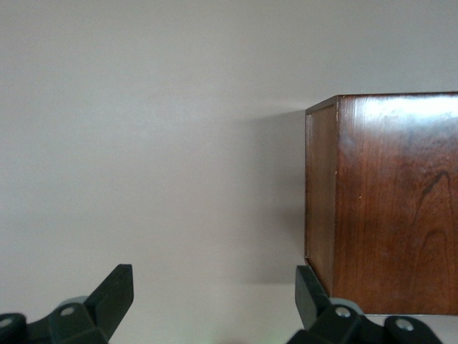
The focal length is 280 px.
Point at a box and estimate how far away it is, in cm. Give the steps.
Location: (386, 201)
Opposite edges: (381, 94), (381, 312)
Apparent size = 312 − 94 = 218 px
True size ≈ 33.7 cm
Distance = focal length × true size ÷ apparent size = 280 × 33.7 ÷ 218 = 43.3 cm
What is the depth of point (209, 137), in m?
0.627
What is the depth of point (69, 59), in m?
0.621
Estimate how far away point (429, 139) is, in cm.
40.0
